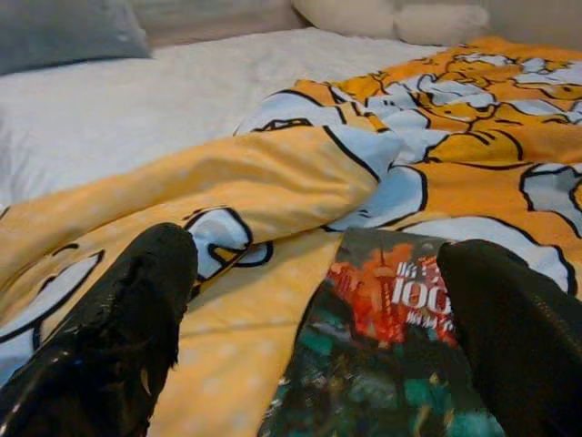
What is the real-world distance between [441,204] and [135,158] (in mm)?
403

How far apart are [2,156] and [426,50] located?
97.9 cm

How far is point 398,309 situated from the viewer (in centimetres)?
24.1

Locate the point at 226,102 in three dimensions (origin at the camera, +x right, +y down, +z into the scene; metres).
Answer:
(-0.122, -0.211, 0.692)

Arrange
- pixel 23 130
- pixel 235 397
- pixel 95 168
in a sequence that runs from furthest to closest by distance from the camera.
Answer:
1. pixel 23 130
2. pixel 95 168
3. pixel 235 397

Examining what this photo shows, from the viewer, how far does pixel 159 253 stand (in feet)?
0.264

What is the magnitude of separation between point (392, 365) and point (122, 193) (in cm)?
27.3

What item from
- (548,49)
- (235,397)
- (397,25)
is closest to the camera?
(235,397)

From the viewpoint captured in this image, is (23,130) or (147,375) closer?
(147,375)

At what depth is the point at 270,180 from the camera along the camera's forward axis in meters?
0.336

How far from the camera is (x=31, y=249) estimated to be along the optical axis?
328 millimetres

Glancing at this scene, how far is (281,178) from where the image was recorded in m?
0.335

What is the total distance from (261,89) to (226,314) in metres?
0.590

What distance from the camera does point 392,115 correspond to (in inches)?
22.04

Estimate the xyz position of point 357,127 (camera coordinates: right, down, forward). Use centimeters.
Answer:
(6.3, -8.3, 35.3)

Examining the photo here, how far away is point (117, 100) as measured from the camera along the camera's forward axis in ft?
2.372

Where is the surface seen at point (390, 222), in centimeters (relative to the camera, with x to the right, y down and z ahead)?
(8.9, 0.7, 33.4)

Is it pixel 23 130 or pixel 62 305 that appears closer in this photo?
pixel 62 305

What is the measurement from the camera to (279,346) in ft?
0.765

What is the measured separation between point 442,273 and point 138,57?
1123 millimetres

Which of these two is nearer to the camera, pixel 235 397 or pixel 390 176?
pixel 235 397

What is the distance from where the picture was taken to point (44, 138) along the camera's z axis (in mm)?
593

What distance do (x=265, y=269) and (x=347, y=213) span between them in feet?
0.300
